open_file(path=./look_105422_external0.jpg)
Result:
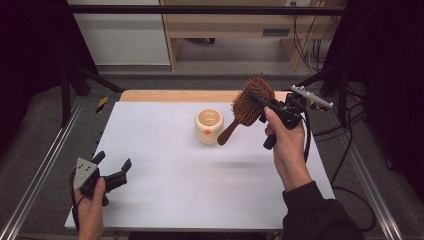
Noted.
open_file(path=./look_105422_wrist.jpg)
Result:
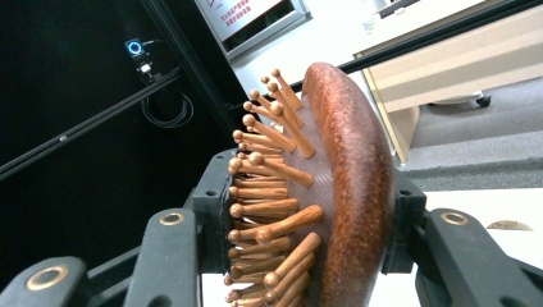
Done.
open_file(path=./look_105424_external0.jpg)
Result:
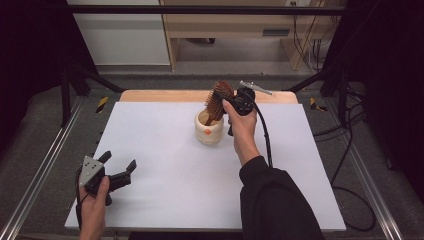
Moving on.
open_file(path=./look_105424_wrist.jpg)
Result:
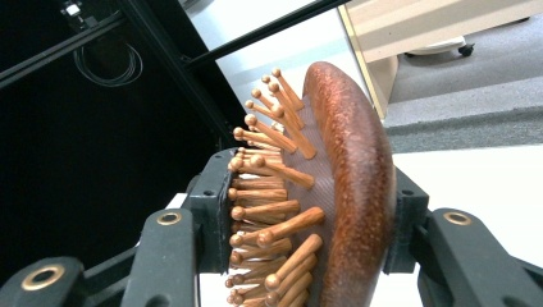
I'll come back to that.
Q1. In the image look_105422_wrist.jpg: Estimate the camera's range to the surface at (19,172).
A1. ~1.04 metres

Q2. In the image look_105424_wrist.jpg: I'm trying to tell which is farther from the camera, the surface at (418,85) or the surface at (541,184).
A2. the surface at (418,85)

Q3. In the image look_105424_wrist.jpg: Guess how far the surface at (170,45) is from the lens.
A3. ~1.31 metres

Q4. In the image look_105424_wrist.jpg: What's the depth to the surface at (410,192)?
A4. ~0.08 metres

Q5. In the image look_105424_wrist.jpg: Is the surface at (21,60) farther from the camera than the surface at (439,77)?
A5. no

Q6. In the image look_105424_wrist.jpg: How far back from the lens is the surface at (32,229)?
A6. ~1.03 metres

